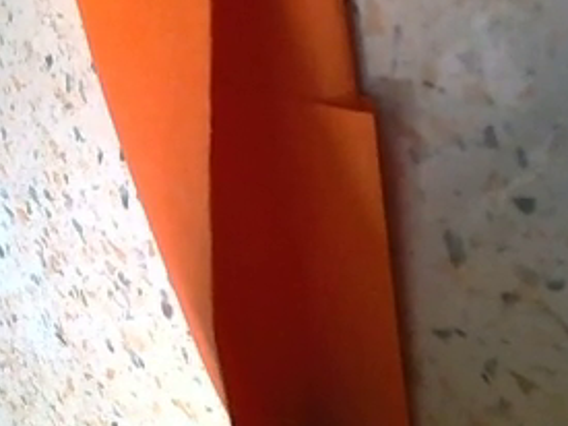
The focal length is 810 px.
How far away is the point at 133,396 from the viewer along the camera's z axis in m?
0.136

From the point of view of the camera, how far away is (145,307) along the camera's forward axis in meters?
0.121

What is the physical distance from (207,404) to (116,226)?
2.9 cm

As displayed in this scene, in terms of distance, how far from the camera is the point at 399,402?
0.267 ft

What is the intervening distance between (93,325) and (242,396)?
55 millimetres

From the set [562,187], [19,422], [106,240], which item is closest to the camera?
[562,187]

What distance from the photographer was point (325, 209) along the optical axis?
78mm

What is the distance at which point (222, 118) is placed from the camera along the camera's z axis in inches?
3.22

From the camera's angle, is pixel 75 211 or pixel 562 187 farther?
pixel 75 211

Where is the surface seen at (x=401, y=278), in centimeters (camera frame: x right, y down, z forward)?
(1.1, 0.6, 7.7)

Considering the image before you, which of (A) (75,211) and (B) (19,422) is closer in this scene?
(A) (75,211)

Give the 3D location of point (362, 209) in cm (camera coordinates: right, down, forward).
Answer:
(0.7, 0.0, 7.4)

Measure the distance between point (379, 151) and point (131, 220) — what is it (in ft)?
0.169

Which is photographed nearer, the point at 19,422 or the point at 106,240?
the point at 106,240

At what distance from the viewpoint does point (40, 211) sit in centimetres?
13.9

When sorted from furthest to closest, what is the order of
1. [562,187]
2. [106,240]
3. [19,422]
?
[19,422]
[106,240]
[562,187]

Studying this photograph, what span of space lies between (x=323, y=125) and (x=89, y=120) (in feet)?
0.166

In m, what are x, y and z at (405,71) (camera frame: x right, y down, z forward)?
(0.010, -0.012, 0.068)

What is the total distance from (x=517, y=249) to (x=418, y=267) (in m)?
0.011

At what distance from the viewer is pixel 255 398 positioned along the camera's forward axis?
0.091 meters

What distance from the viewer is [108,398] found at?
145 millimetres

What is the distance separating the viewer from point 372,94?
0.071m

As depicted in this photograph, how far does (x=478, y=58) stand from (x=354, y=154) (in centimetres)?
1.5
